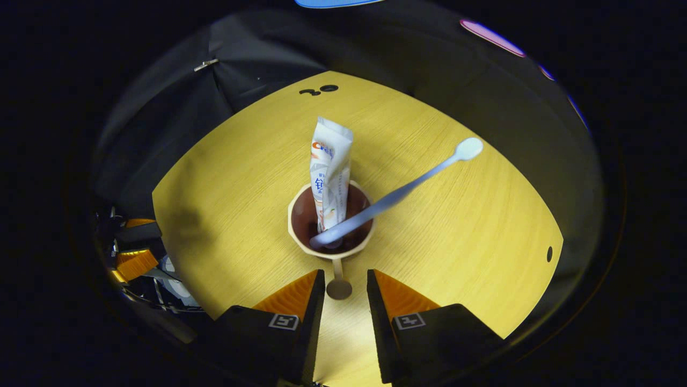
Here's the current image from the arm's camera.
The distance from the camera to the toothbrush seen at (400, 193) is 12 centimeters.
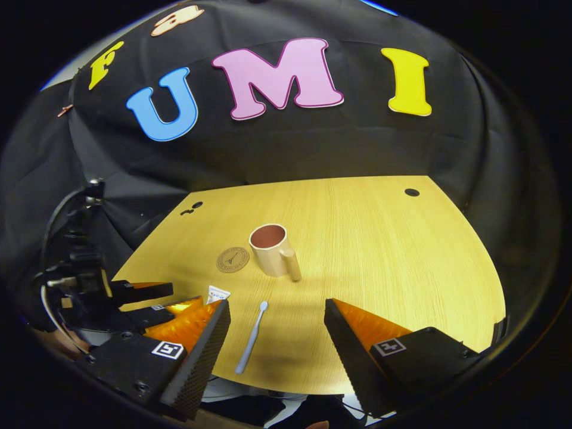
The distance from the camera to the cloth wall seen at (308, 149) is 62 centimeters.
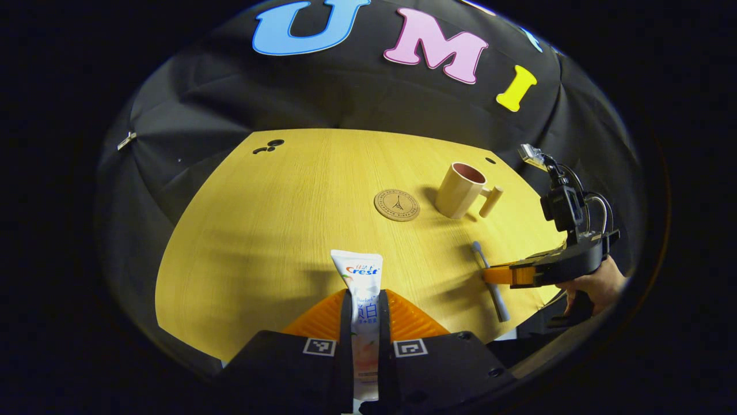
The distance from the camera to the toothpaste seen at (363, 311) is 11 centimeters.
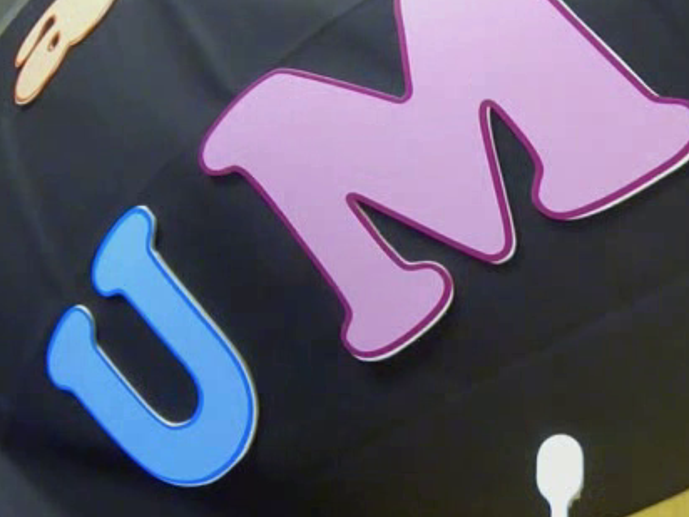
The distance from the camera to the surface at (587, 300) is 39 centimeters.
